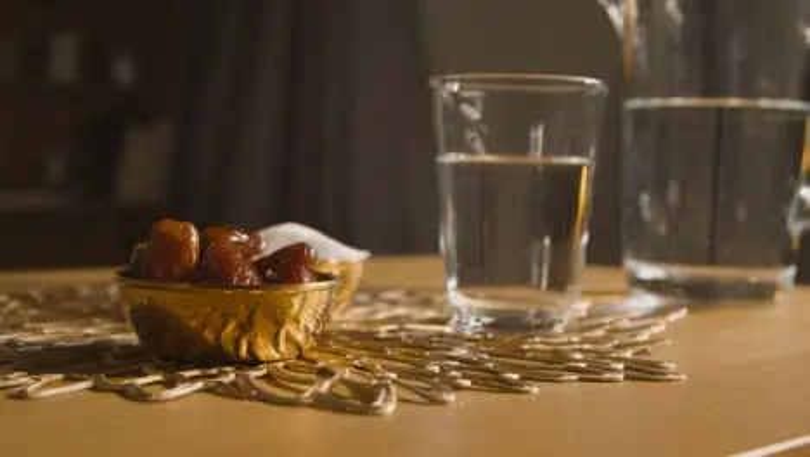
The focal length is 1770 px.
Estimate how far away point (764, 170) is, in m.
1.068
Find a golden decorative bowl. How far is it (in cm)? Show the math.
Pixel: (227, 319)
Endpoints: (128, 317), (327, 319)
Span in pixels = sqrt((327 - 128)^2 + (319 - 317)^2) = 199 px
Real span: about 8.4 cm
Depth = focal length * real span / span in pixels = 1770 * 8.4 / 199 = 74.7 cm
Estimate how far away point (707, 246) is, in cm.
107.3
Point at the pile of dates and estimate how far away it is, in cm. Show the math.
Pixel: (218, 257)
Endpoints: (134, 250), (312, 263)
Span in pixels = sqrt((312 - 134)^2 + (263 - 250)^2) = 178 px
Real span: about 7.7 cm
Depth = focal length * real span / span in pixels = 1770 * 7.7 / 178 = 76.6 cm
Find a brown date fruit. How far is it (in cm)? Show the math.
Pixel: (229, 265)
Endpoints: (203, 258), (260, 277)
Span in pixels = sqrt((260 - 203)^2 + (277 - 258)^2) = 60 px
Real span: about 2.6 cm
Depth = focal length * real span / span in pixels = 1770 * 2.6 / 60 = 76.7 cm
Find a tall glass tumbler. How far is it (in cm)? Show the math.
Pixel: (514, 194)
Endpoints: (509, 329), (520, 75)
Span in pixels = sqrt((520 - 509)^2 + (329 - 75)^2) = 254 px
Real span: about 12.7 cm
Depth = focal length * real span / span in pixels = 1770 * 12.7 / 254 = 88.5 cm
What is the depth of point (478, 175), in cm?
88.2
